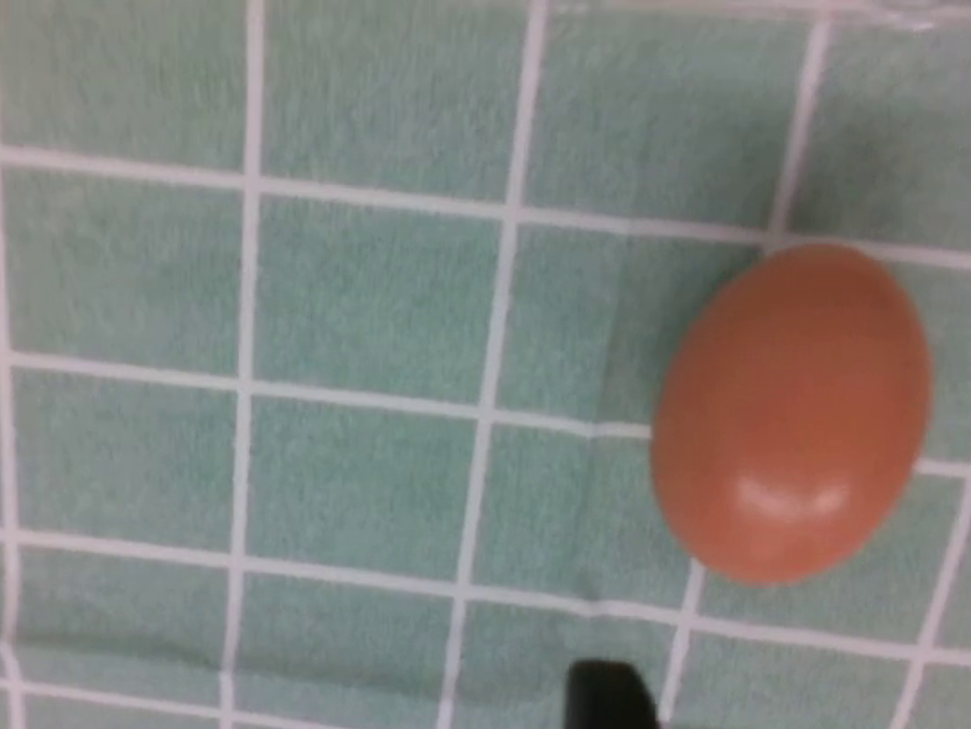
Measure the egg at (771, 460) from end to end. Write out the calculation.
Physical size ≈ 5.7 cm
Opposite edges: (719, 572), (867, 257)
Size in the image = √((867 − 719)² + (572 − 257)²) = 348 px
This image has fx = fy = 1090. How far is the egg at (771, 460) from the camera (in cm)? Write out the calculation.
Distance = focal length × physical size ÷ size in the image = 1090 × 5.7 ÷ 348 = 17.9 cm
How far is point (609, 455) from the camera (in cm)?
21.8
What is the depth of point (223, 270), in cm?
20.8
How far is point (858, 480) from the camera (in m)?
0.174
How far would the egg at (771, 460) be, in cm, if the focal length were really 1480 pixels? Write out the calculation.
Distance = focal length × physical size ÷ size in the image = 1480 × 5.7 ÷ 348 = 24.2 cm
